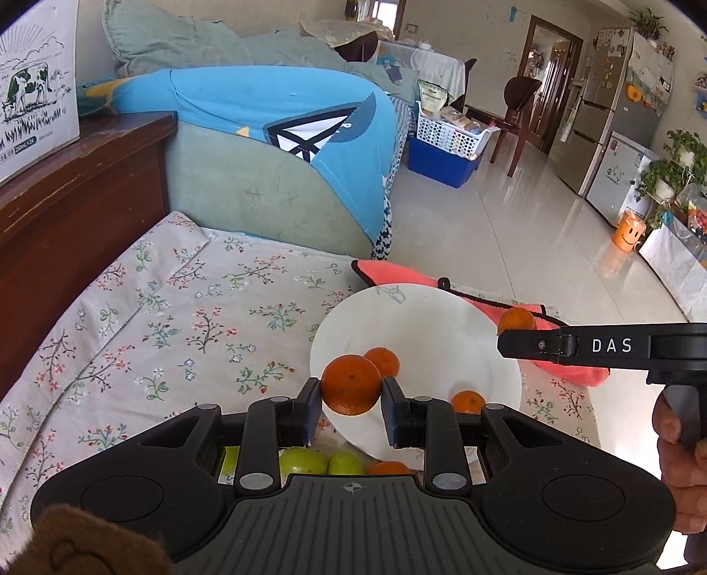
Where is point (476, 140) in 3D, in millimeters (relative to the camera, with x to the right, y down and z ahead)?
(621, -844, 1451)

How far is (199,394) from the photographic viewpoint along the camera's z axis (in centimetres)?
25.8

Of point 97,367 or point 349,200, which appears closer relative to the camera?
point 97,367

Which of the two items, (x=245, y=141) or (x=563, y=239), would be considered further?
(x=563, y=239)

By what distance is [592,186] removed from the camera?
226.2 cm

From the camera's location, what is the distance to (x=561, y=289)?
44.55 inches

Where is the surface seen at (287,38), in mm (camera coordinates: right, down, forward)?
(-274, -1100, 1007)

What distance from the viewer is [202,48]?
58.7 cm

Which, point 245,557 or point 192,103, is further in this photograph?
point 192,103

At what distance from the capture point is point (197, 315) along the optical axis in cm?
32.6

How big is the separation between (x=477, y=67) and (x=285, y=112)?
183.22 inches

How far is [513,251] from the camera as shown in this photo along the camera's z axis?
127.8 centimetres

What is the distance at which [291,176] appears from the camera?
0.396m

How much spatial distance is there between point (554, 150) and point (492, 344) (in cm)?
391.4

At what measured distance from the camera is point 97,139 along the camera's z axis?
24.7 cm

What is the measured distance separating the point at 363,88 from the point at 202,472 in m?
0.396

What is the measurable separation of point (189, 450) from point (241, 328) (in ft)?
0.875
